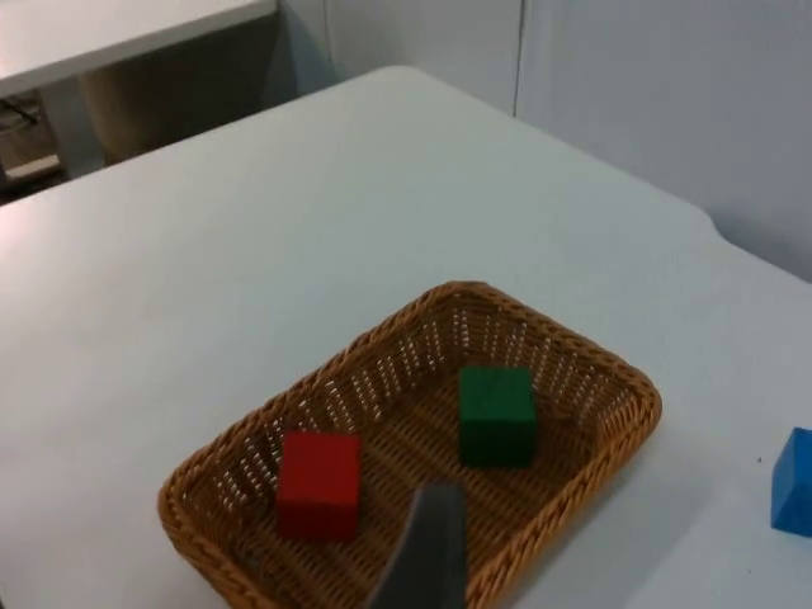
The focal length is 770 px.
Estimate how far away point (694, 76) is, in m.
0.725
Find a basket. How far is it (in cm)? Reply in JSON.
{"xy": [387, 390], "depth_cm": 57.5}
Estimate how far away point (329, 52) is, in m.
1.180
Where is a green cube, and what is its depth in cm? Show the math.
Pixel: (497, 412)
Edges: (497, 368), (497, 466)
Apparent size = 466 - 368 = 98 px
Physical size: about 6.7 cm
Distance = focal length * physical size / apparent size = 770 * 6.7 / 98 = 52.6 cm
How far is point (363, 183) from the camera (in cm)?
83.0
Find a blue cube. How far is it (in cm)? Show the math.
Pixel: (793, 468)
Edges: (791, 434), (791, 532)
Apparent size = 532 - 434 = 98 px
Physical size: about 6.3 cm
Distance = focal length * physical size / apparent size = 770 * 6.3 / 98 = 49.5 cm
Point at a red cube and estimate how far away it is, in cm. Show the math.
Pixel: (320, 470)
Edges: (315, 539), (322, 434)
Apparent size = sqrt((322 - 315)^2 + (539 - 434)^2) = 105 px
Physical size: about 6.6 cm
Distance = focal length * physical size / apparent size = 770 * 6.6 / 105 = 48.4 cm
